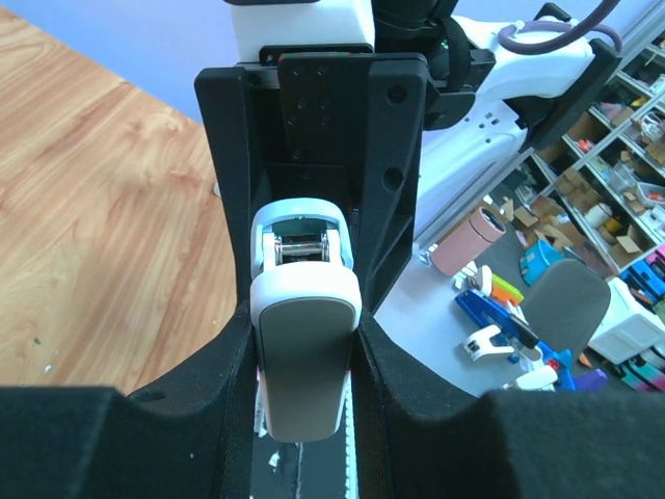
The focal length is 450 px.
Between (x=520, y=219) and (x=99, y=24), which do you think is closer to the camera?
(x=99, y=24)

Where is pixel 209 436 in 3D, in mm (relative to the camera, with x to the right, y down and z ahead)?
(-17, 25, 60)

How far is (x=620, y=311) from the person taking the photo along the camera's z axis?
3.266 meters

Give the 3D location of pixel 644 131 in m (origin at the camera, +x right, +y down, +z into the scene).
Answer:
(3.006, -1.138, 4.459)

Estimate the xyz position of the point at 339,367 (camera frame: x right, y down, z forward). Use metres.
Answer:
(0.002, 0.034, 0.129)

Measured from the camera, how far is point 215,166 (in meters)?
0.194

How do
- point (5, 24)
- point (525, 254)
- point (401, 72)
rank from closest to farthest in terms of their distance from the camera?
point (401, 72) < point (5, 24) < point (525, 254)

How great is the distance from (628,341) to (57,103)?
3819 mm

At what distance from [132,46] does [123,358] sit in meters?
0.532

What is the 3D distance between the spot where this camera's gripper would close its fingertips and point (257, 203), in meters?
0.067

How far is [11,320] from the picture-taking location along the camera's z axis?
343mm

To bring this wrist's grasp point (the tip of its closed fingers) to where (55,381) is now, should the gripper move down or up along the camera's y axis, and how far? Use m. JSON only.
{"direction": "down", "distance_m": 0.082}

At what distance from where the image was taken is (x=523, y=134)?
0.487 meters

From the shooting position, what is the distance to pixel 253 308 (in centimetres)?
11.2

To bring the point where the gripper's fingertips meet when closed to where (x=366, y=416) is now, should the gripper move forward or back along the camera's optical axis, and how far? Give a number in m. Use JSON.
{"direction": "back", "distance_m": 0.055}

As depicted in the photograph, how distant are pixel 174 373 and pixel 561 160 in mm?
5752

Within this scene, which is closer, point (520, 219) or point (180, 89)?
point (180, 89)

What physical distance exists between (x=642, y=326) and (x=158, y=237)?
3.654m

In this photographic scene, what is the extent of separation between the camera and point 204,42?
0.688m

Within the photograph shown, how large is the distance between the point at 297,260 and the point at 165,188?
48.7 centimetres

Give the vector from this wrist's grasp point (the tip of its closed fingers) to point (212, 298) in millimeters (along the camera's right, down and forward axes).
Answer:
(-124, 34, 339)

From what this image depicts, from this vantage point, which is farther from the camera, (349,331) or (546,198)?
(546,198)

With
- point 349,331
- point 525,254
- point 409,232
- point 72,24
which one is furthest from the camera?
point 525,254

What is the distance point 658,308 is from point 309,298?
453.5 cm

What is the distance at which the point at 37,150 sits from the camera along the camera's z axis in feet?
1.557

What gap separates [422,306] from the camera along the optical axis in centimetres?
74.8

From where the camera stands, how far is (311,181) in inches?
8.56
